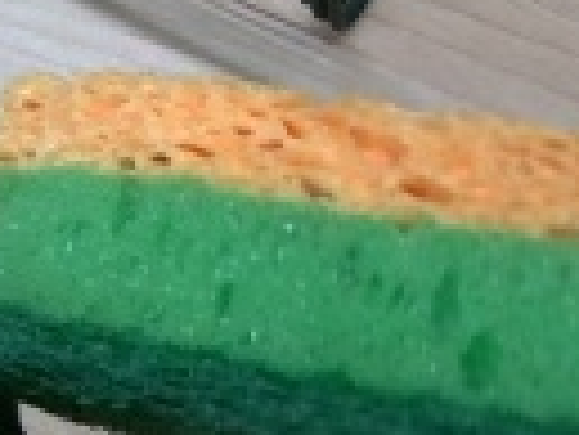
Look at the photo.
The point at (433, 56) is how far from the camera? The camera sees the point at (433, 56) at a depth of 182 mm.
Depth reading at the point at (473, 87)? The point at (473, 87) is at a depth of 179 mm.
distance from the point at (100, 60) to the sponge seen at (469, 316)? Between the point at (100, 60) and the sponge seen at (469, 316), the distance is 138 mm.
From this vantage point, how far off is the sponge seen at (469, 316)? Relative to the camera, the sponge seen at (469, 316) sits at a depth of 67 mm.
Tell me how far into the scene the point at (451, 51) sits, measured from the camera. The depth at the point at (451, 51) is 182 mm.
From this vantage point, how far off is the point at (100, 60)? Measured from the camera, the point at (100, 60) is 191 mm away.
